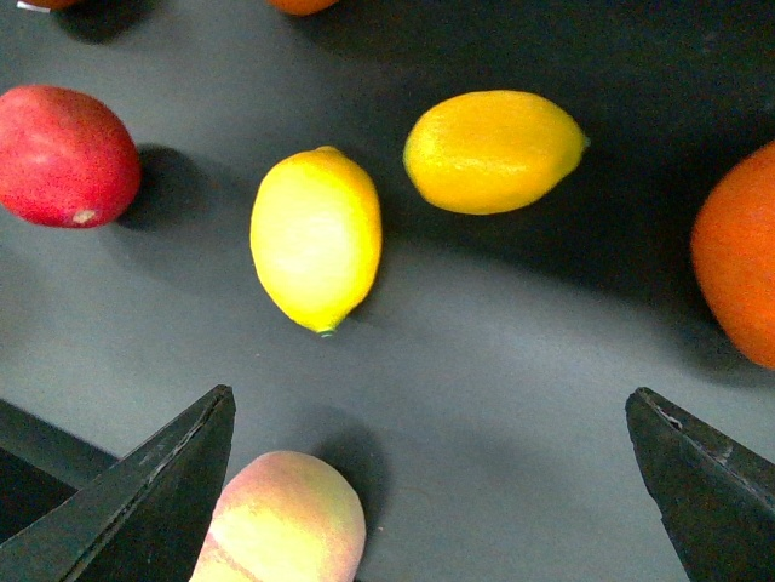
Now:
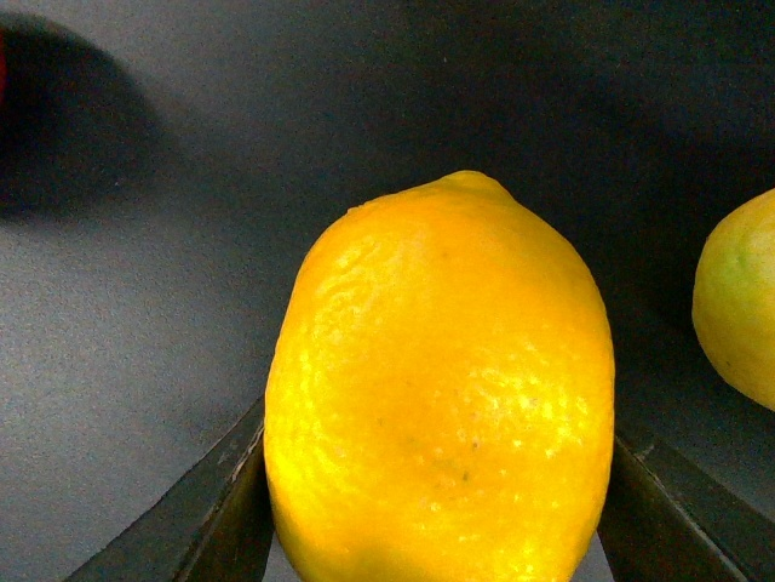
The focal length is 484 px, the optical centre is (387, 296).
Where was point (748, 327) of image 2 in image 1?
[413, 174]
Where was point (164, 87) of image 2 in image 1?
[200, 156]
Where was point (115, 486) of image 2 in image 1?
[204, 330]
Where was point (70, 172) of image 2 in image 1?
[168, 202]
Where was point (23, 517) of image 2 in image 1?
[170, 351]
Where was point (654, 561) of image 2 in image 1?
on the gripper
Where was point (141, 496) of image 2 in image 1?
[215, 332]
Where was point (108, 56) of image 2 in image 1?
[175, 149]
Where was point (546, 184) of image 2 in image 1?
[375, 150]
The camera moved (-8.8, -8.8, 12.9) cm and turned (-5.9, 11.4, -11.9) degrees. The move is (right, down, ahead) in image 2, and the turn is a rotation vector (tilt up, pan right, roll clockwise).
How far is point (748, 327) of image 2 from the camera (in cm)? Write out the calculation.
Same point in image 1: (413, 174)
Lens distortion: small
Corrected for the turn = (413, 174) rotated by (5.9, -11.4, 11.9) degrees = (347, 117)
Parallax in x = 347 − 748 = -401 px
Pixels from centre = 347 − 387 = -40 px
Depth = (focal length × move right − pixels from centre × move ahead) / parallax = (484 × (-8.8) − (-40) × 12.9) / (-401) = (-4259.2 − (-516)) / (-401) = -3743.2 / (-401) = 9.3 cm
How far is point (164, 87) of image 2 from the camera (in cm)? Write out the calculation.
Same point in image 1: (200, 156)
Lens distortion: small
Corrected for the turn = (200, 156) rotated by (5.9, -11.4, 11.9) degrees = (113, 30)
Parallax in y = 30 − 87 = -57 px
Pixels from centre = 30 − 296 = -266 px
Depth = (focal length × move down − pixels from centre × move ahead) / parallax = (484 × (-8.8) − (-266) × 12.9) / (-57) = (-4259.2 − (-3431.4)) / (-57) = -827.8 / (-57) = 14.5 cm
